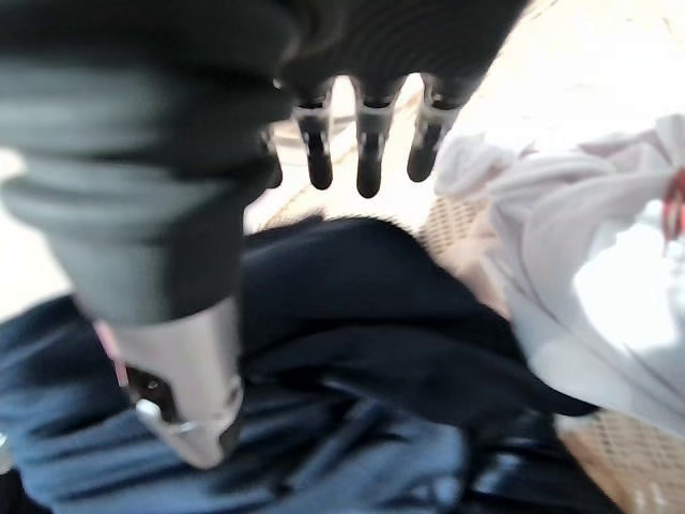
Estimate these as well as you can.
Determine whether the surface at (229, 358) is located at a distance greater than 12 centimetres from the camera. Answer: no
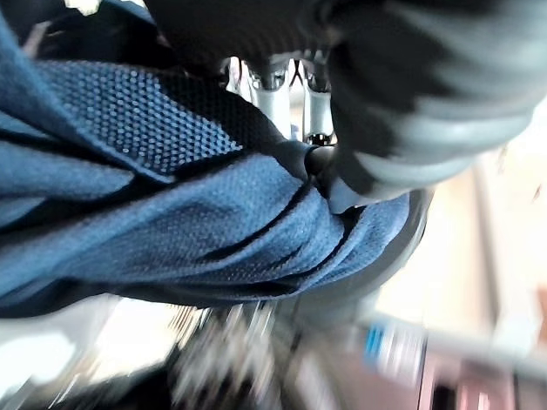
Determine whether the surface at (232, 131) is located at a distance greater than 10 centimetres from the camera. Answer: no
